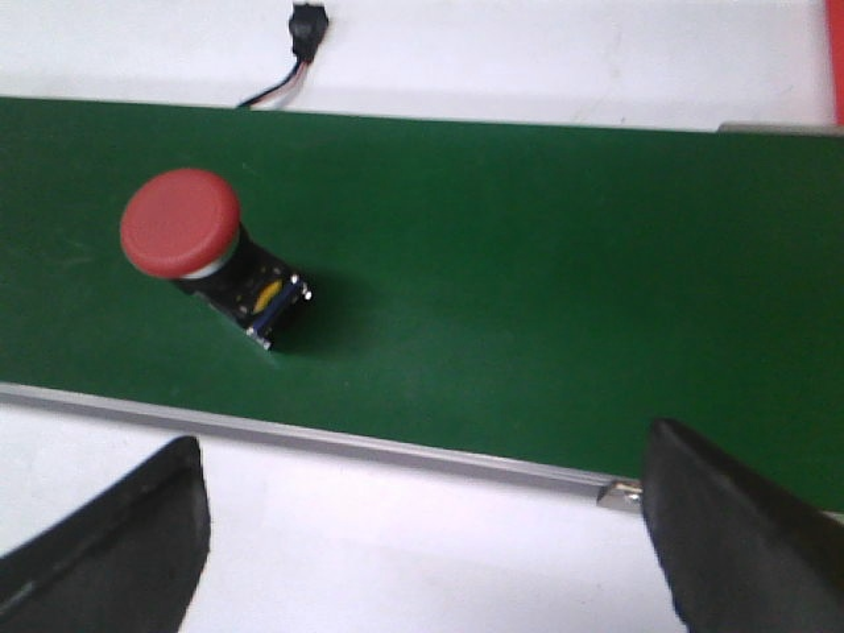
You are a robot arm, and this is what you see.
Prompt: how much do i slide the jaws over and up or down so they're lined up on the red button
Response: Move 76mm left and 24mm up to align with the red button.

Prompt: Along the gripper's forward direction, how far do the fingertips have left to the red button?
Response: About 95mm.

